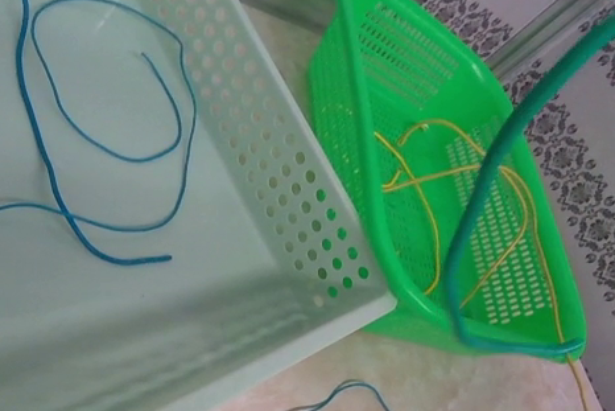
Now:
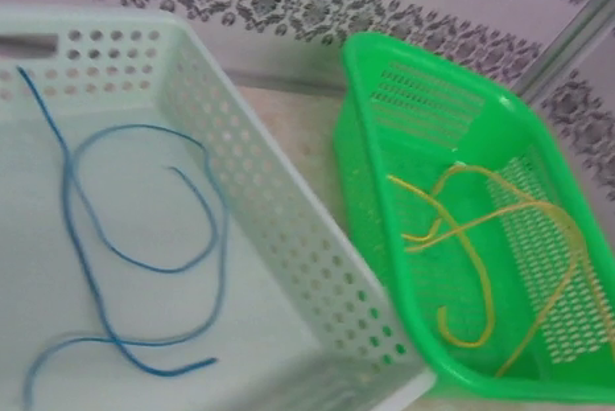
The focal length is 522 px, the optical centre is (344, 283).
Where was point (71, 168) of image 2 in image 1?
[30, 27]
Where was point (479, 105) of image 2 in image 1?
[453, 68]
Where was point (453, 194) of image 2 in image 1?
[414, 152]
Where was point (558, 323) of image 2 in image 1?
[499, 286]
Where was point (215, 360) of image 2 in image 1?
[170, 258]
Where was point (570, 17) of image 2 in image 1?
[544, 7]
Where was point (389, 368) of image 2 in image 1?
[348, 291]
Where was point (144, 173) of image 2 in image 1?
[110, 53]
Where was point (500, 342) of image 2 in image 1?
[443, 297]
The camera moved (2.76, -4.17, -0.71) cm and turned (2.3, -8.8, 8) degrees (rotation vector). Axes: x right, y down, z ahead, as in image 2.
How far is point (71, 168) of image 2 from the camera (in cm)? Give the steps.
Same point in image 1: (30, 27)
Lens distortion: small
With the camera's turn undone = (30, 27) rotated by (-2.3, 8.8, -8) degrees = (107, 107)
Parallax in y = 107 - 168 = -61 px
Pixels from centre = 107 - 283 = -176 px
Depth = (focal length × move down - pixels from centre × move ahead) / parallax = (522 × (-4.17) - (-176) × (-0.71)) / (-61) = (-2176.74 - 124.96) / (-61) = -2301.7 / (-61) = 37.7 cm
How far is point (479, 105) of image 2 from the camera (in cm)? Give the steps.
Same point in image 1: (453, 68)
Lens distortion: small
With the camera's turn undone = (453, 68) rotated by (-2.3, 8.8, -8) degrees = (506, 65)
Parallax in y = 65 - 105 = -40 px
Pixels from centre = 65 - 283 = -218 px
Depth = (focal length × move down - pixels from centre × move ahead) / parallax = (522 × (-4.17) - (-218) × (-0.71)) / (-40) = (-2176.74 - 154.78) / (-40) = -2331.52 / (-40) = 58.3 cm
